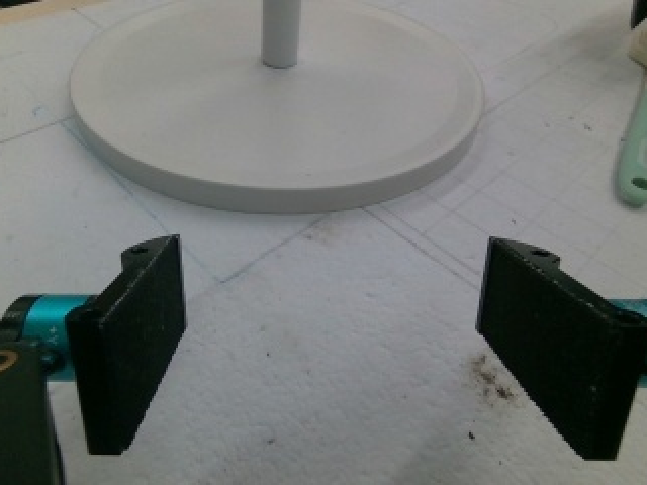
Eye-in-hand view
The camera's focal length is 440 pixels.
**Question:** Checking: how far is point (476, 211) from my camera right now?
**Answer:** Approx. 7.5 in.

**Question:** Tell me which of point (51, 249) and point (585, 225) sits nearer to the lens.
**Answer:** Point (51, 249).

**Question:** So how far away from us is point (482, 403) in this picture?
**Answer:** Approx. 5.0 in.

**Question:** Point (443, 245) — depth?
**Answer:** Approx. 6.8 in.

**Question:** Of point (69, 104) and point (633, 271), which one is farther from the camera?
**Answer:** Point (69, 104).

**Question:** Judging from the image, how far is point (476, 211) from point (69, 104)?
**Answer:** Approx. 8.1 in.

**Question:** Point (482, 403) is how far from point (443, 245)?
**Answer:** Approx. 2.5 in.

